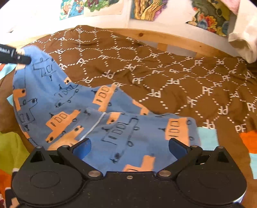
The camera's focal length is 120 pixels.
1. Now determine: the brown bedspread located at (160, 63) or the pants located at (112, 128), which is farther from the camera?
That's the brown bedspread.
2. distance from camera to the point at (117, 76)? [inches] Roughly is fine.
Its depth is about 15 in.
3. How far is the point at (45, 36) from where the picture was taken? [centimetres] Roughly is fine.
Somewhere near 34 cm.
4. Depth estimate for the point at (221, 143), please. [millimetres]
About 191 mm.
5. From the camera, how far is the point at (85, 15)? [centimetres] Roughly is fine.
The depth is 56 cm.
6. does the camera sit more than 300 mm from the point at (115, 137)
nope
